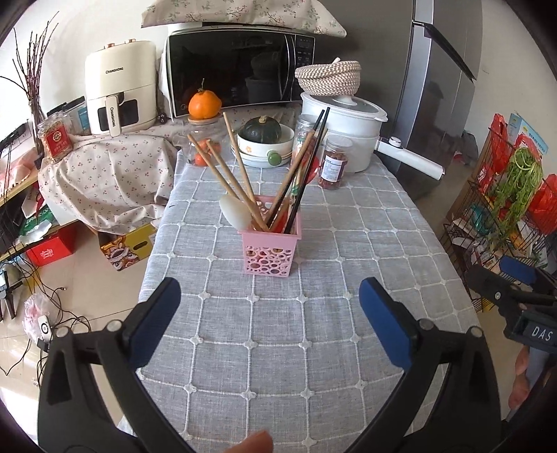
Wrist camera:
Comparing how far pixel (420, 120) and pixel (172, 286) are from the camera, the nearer is pixel (172, 286).
Comparing how far pixel (416, 302) and pixel (141, 192) are from the camera, the nearer is pixel (416, 302).
Comparing how far pixel (343, 190) and pixel (184, 332) are from the camera, the nearer is pixel (184, 332).
Pixel (154, 380) has a depth from the camera of 186 millimetres.
